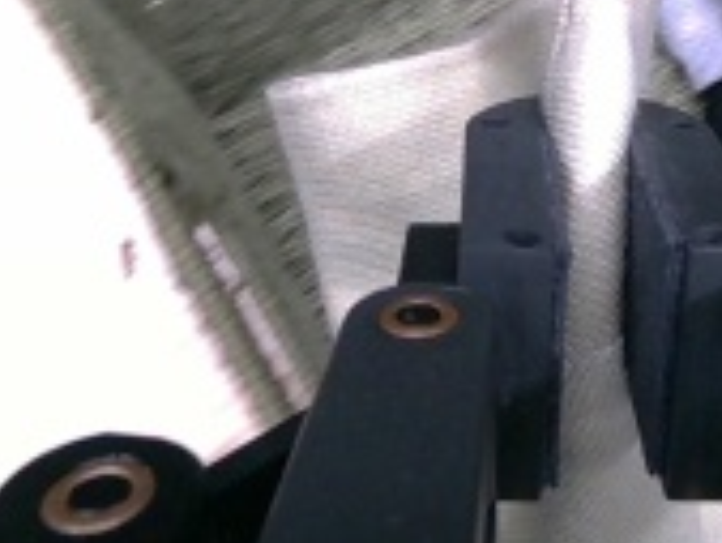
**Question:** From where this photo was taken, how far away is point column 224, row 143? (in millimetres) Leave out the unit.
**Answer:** 331

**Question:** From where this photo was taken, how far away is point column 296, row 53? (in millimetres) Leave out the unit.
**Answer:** 329

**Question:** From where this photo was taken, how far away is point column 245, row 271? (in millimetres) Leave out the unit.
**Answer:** 258

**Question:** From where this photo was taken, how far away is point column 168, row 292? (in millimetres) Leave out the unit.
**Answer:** 337

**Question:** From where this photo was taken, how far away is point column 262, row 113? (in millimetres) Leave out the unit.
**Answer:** 330

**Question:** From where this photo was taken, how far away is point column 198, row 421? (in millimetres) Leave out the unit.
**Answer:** 332

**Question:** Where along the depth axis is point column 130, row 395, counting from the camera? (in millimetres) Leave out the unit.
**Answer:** 336

